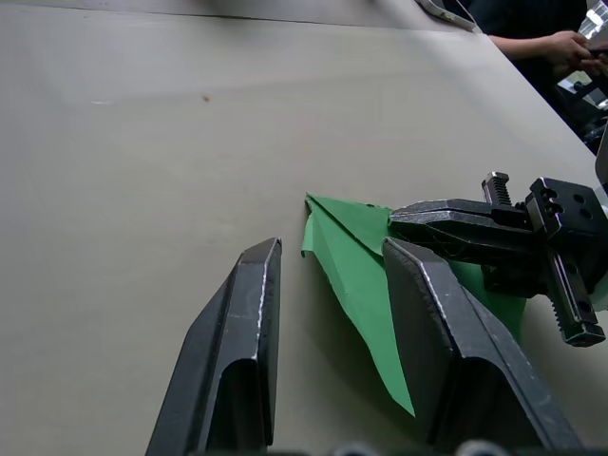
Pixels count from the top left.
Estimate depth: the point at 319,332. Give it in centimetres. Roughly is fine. 16
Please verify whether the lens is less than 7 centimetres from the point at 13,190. No.
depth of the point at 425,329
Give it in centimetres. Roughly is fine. 7
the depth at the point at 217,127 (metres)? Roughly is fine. 0.21
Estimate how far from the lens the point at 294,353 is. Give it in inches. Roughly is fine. 6
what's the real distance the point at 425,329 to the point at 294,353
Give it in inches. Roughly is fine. 4
